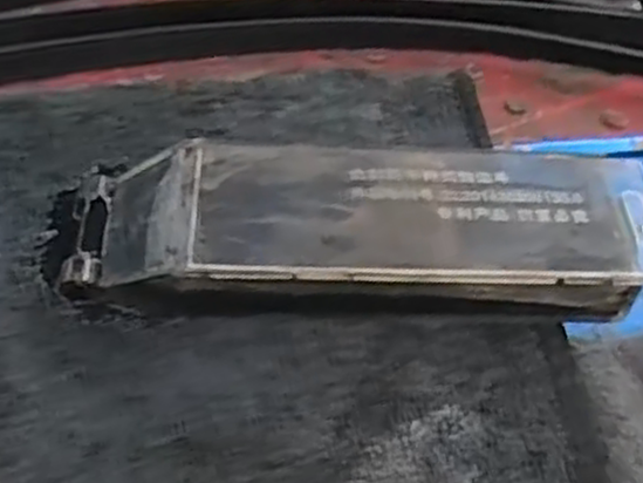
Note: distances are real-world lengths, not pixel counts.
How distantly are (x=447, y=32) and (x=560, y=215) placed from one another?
0.228 m

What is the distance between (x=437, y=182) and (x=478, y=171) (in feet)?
0.042

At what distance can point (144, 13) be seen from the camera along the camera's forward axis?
0.437 meters

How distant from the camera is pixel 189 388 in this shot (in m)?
0.214

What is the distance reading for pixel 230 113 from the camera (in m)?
0.273

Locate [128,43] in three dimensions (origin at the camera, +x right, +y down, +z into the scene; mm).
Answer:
(-90, -92, 424)

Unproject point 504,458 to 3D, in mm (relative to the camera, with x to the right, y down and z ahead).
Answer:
(42, 50, 206)

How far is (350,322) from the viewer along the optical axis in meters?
0.228

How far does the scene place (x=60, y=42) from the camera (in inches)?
16.50

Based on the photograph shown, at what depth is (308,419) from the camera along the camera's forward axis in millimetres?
205

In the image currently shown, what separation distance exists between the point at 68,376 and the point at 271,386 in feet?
0.157

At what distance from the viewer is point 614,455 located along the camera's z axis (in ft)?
0.801

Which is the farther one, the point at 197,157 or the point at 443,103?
the point at 443,103

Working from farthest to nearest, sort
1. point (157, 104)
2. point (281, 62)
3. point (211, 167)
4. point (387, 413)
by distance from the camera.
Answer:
1. point (281, 62)
2. point (157, 104)
3. point (211, 167)
4. point (387, 413)

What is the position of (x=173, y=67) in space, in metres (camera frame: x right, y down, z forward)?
(-0.067, -0.079, 0.415)

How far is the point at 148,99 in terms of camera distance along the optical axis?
0.902 feet

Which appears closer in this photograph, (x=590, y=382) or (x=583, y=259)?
(x=583, y=259)

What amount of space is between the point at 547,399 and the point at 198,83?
14.1cm

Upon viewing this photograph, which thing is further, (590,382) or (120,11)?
(120,11)

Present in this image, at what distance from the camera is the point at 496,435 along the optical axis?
21.0 centimetres

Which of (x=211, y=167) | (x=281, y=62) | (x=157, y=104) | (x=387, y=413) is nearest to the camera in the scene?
(x=387, y=413)

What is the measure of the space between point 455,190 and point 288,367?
0.063 m
